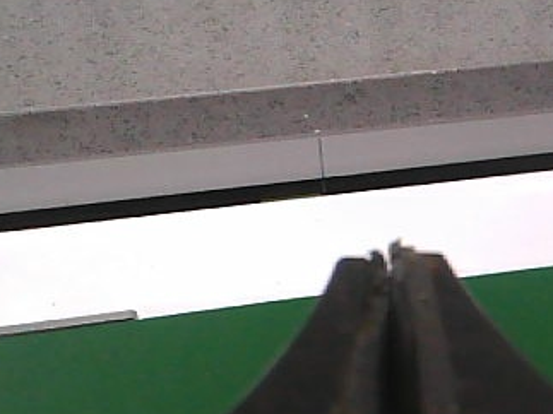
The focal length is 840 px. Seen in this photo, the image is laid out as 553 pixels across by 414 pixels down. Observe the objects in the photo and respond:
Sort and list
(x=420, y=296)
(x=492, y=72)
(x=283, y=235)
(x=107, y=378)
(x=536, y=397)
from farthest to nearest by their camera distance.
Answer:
(x=283, y=235) > (x=492, y=72) > (x=107, y=378) > (x=420, y=296) > (x=536, y=397)

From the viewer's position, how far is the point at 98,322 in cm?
43.6

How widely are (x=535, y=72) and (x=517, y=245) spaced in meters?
0.115

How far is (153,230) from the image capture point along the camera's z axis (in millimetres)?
597

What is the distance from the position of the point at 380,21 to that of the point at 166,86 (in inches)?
6.35

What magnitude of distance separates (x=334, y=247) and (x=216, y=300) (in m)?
0.083

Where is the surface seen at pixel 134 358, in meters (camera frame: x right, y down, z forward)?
(-0.065, 0.070, 0.418)

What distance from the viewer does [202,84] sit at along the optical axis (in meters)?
0.556

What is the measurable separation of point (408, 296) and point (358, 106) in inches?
17.90

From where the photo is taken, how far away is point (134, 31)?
0.627 m

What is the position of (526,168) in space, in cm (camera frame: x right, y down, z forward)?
(18.3, -2.7, 60.1)

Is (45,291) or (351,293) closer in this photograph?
(351,293)

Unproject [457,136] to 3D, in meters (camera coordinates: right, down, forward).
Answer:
(0.127, -0.049, 0.580)

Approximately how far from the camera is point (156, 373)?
409 millimetres

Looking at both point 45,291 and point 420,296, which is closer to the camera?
point 420,296

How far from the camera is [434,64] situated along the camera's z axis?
1.776ft

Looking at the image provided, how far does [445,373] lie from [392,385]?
0.023m

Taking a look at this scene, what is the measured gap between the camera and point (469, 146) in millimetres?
586

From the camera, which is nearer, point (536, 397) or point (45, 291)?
point (536, 397)

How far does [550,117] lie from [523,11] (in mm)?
84

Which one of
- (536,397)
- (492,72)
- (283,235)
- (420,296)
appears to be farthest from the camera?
(283,235)

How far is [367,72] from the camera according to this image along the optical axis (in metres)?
0.544

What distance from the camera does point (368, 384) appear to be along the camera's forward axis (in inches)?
3.47
